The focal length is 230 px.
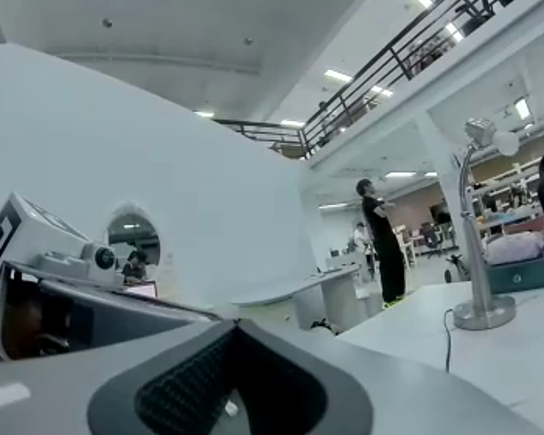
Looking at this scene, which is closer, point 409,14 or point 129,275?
point 129,275

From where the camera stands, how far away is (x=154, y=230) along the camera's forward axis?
173.4cm

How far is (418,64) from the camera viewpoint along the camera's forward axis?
9.266 ft

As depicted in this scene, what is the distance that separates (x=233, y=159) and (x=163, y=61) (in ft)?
15.096

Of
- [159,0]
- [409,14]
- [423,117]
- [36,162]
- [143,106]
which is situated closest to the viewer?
[36,162]

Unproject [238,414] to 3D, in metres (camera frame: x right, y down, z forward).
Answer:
(-0.181, 1.285, 1.281)

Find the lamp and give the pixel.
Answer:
[482,316]

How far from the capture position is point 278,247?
227.4 centimetres

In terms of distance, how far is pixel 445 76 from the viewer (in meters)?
2.350

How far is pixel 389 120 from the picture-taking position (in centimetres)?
317.8

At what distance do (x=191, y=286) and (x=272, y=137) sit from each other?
4108 mm

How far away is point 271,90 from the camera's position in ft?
18.978

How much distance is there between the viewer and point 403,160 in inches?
200.51

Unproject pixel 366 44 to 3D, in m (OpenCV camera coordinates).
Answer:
(2.438, -4.215, 4.875)

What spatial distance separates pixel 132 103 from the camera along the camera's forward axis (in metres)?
1.856

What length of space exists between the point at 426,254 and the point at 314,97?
19.941ft

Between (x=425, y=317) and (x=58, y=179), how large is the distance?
2.300 metres

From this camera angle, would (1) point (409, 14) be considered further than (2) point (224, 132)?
Yes
